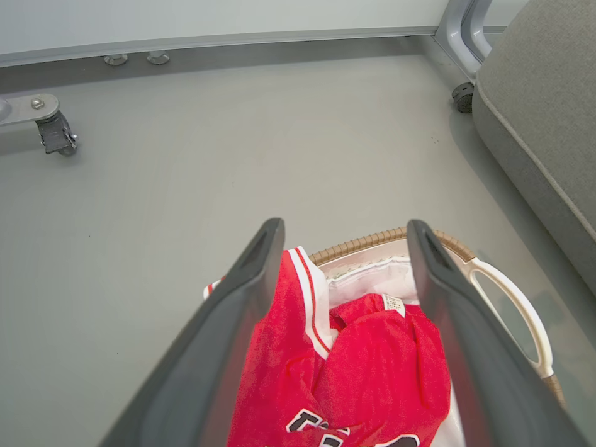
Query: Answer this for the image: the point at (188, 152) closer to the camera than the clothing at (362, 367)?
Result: no
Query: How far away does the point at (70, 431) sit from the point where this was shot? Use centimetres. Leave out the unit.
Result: 34
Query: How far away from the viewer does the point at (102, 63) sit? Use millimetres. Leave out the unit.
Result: 582
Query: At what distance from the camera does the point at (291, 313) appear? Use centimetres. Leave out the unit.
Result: 25
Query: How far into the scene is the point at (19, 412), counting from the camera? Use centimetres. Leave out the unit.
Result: 34
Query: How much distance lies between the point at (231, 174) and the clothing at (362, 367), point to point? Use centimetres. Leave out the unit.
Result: 33
